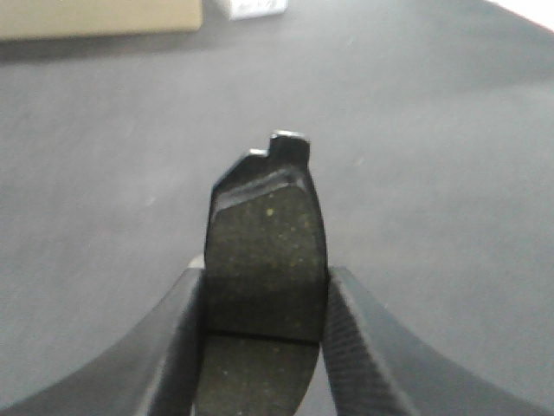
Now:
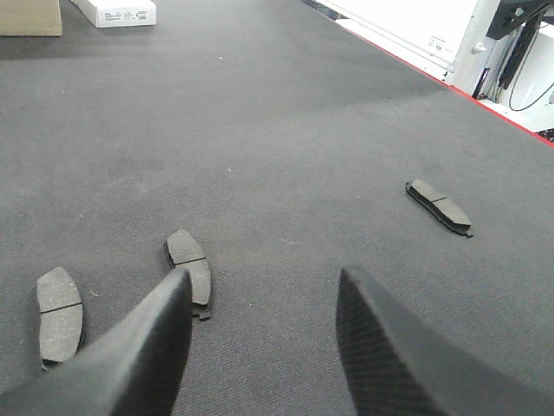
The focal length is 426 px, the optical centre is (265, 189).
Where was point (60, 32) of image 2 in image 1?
[198, 26]
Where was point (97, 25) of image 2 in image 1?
[231, 17]
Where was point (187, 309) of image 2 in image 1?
on the gripper
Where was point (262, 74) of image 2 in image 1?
[395, 57]
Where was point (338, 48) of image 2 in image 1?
[482, 23]
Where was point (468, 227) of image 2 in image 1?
out of view
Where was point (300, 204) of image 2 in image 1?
[439, 202]
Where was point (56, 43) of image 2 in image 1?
[196, 37]
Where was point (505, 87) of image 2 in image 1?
out of view
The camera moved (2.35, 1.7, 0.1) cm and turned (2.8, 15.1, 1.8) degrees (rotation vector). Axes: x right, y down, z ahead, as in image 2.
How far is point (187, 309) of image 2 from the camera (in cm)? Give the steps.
Same point in image 1: it moves with the camera, so can't triangulate
Depth by eye ≈ 11.7 cm
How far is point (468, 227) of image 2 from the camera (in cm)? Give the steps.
Same point in image 1: out of view, so can't triangulate
Depth by eye ≈ 54.4 cm
